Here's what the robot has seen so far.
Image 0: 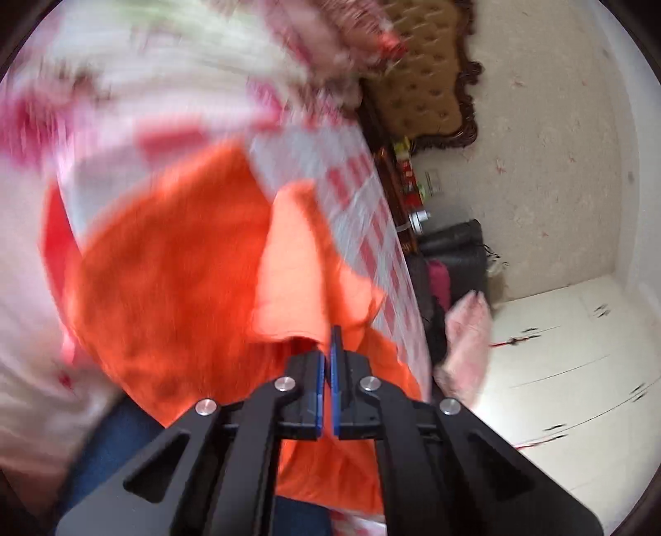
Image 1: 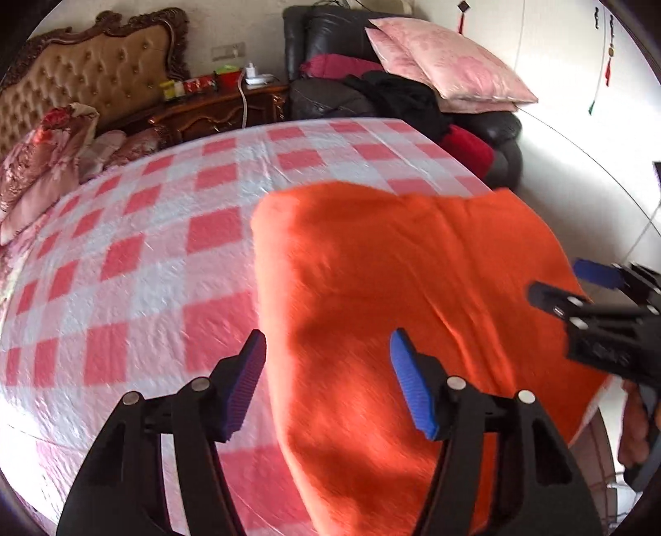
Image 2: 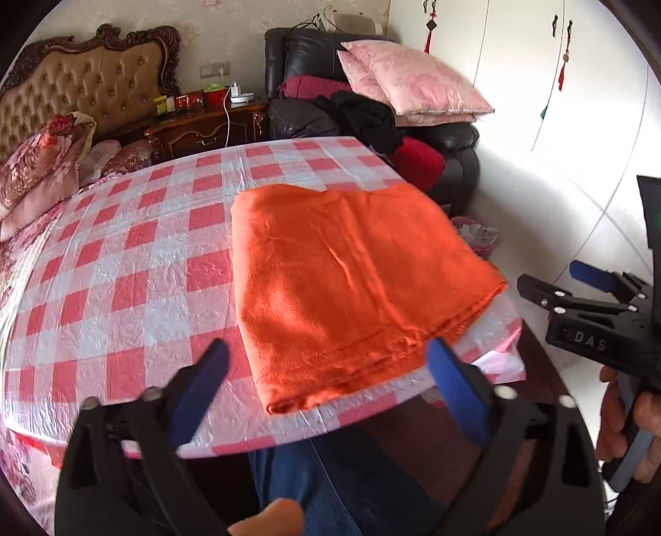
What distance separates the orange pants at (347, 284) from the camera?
263 mm

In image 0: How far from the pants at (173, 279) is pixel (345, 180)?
311 mm

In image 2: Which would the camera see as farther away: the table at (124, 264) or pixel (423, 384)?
the table at (124, 264)

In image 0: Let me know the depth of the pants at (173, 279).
104 mm

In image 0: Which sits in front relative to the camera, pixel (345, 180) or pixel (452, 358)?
pixel (345, 180)

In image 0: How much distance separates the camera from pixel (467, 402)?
1158 mm

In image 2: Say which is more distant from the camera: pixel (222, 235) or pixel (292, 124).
pixel (292, 124)

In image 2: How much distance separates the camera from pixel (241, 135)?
1016 mm

